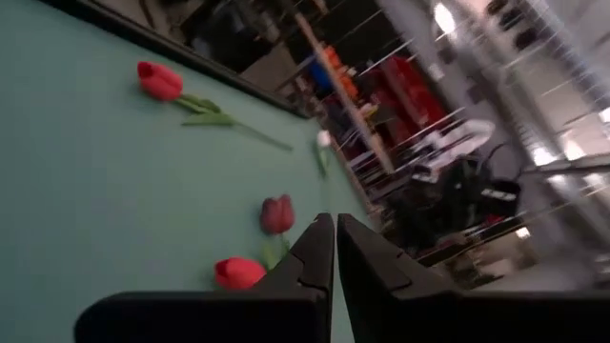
For the fingers to line up with the green stem @ (261, 136), the hand should shift 0.086 meters to the left.
Using the gripper's own axes, the move from the fingertips to the bright red tulip @ (159, 80) is 0.159 meters to the left, 0.039 meters up and 0.223 meters forward.
The dark maroon tulip @ (278, 212) is located 0.256 meters from the end effector's fingertips.
In the pointing direction, the distance still to close between the jaws and the green stem @ (261, 136) is 0.399 meters.
